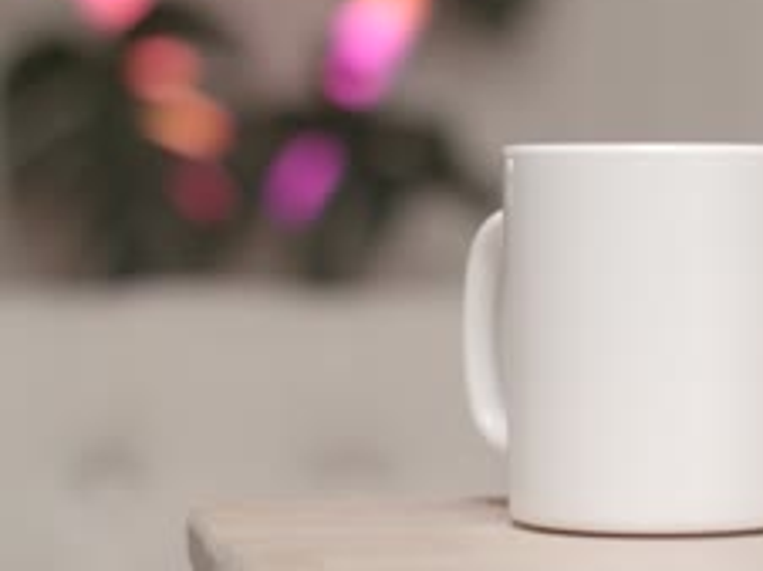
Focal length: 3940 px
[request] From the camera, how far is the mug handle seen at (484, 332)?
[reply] Somewhere near 106.6 cm.
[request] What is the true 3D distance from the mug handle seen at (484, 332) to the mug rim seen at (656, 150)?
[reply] It comes to 10.4 cm.
